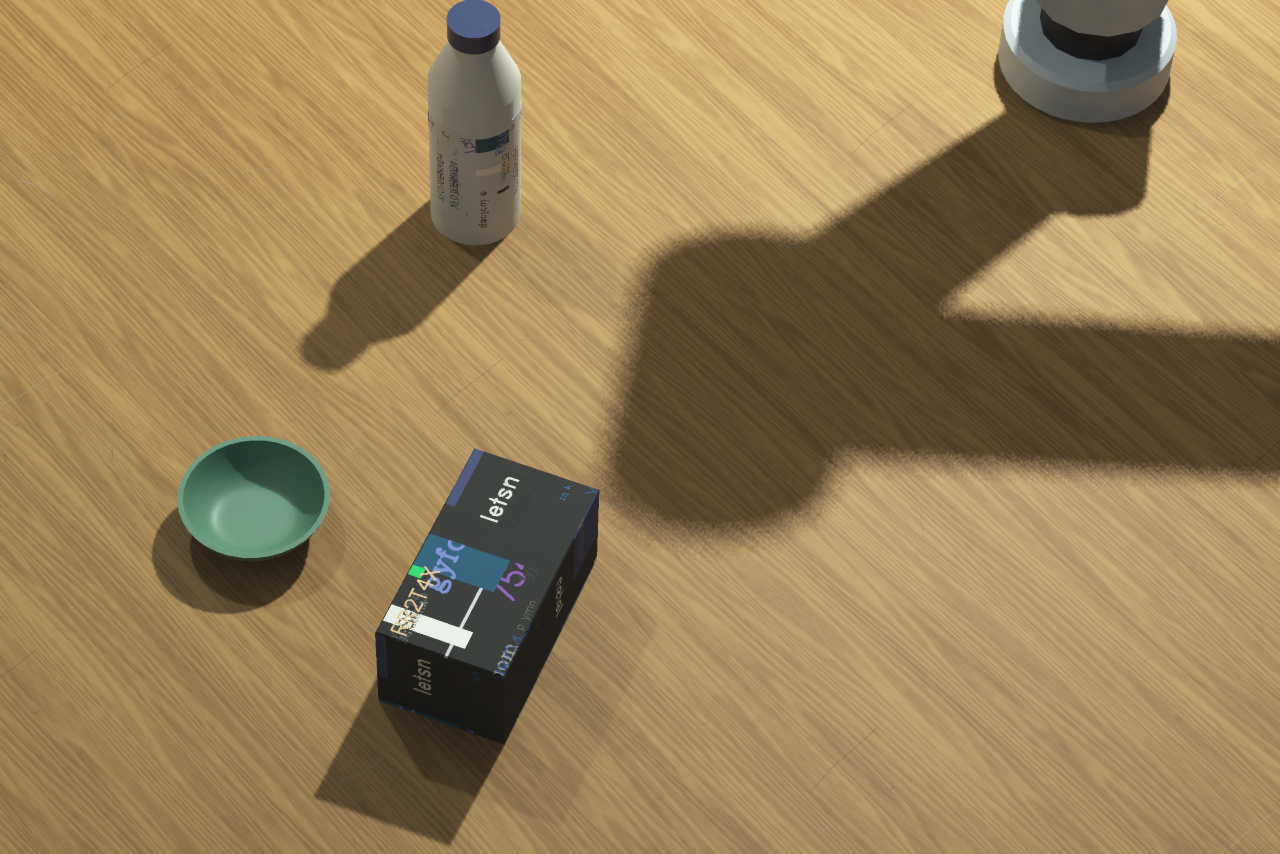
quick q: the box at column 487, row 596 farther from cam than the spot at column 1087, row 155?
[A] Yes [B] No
[B]
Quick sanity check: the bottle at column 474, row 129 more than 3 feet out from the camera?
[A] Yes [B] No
[A]
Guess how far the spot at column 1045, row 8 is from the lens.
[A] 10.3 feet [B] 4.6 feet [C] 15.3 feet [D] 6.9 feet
[D]
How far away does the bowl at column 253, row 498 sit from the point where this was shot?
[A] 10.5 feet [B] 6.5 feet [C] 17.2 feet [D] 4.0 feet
[B]
